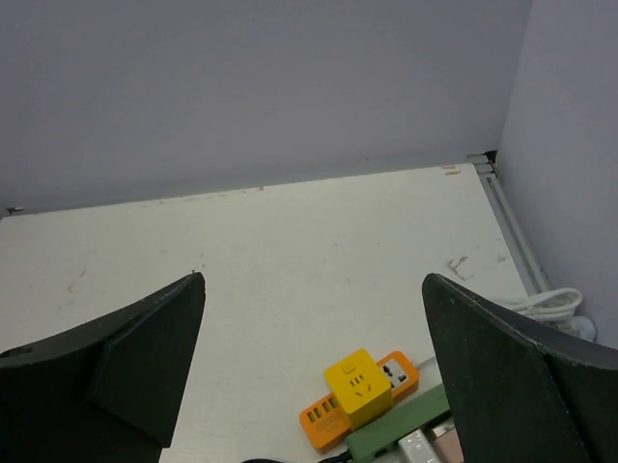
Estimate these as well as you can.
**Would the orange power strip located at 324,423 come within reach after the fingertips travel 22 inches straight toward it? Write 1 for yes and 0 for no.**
1

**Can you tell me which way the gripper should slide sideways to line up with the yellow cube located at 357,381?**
right

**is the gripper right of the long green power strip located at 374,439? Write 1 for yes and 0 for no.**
0

